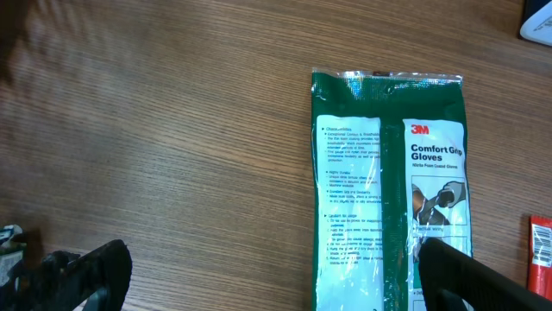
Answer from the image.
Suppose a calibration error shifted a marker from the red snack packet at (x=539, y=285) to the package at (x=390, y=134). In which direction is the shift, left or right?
left
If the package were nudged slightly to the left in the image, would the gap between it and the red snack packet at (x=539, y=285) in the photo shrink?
no
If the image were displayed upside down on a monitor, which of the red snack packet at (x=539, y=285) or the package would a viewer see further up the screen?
the red snack packet
